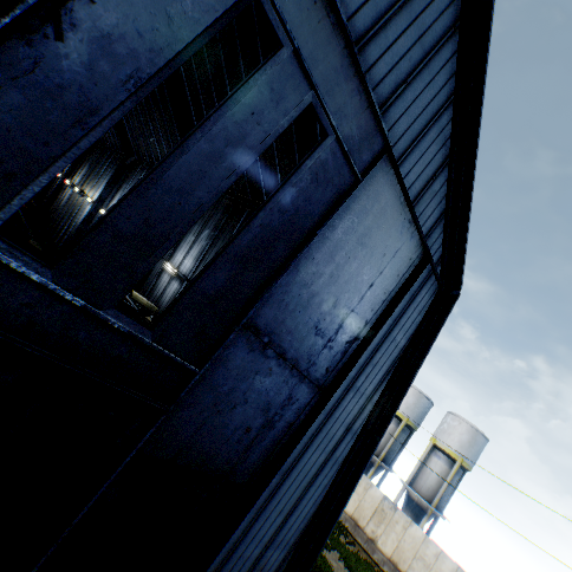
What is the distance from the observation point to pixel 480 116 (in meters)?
8.37

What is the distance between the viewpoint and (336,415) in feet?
32.6

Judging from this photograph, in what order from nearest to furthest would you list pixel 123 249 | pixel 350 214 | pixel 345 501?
pixel 123 249
pixel 350 214
pixel 345 501

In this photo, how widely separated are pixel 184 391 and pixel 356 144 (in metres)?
5.10

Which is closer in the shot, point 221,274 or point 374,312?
point 221,274

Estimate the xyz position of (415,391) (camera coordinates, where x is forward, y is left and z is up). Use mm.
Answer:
(37837, -12975, -10532)

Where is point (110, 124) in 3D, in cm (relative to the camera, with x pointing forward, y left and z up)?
(423, 195, 180)

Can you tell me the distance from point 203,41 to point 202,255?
1632cm

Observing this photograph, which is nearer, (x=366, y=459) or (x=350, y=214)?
(x=350, y=214)

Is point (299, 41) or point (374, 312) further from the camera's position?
point (374, 312)

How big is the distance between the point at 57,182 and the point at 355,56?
47257 millimetres

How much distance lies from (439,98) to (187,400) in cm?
789

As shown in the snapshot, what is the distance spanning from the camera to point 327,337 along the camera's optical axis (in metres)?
8.45

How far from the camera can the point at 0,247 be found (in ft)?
13.5

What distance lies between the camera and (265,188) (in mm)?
17518

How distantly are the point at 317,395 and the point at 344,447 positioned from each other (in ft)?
9.19

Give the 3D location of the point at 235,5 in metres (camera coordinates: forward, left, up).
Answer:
(4.49, 0.62, 3.47)

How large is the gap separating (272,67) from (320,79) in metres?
0.93

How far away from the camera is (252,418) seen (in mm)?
7886

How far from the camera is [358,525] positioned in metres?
29.2

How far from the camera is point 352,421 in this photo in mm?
10596

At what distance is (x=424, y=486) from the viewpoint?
33.6m

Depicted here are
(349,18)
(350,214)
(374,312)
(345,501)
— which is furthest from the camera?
(345,501)
